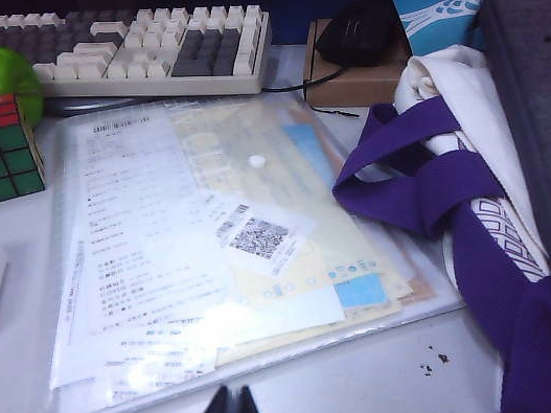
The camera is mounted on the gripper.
So how far away from us is point (169,346) in this picture?
Answer: Approximately 9 inches.
Report the depth value at the purple-and-white bag located at (459,199).
Answer: Approximately 10 inches.
From the camera's point of view, which is nearer: point (537,252) or point (41,56)?
Answer: Point (537,252).
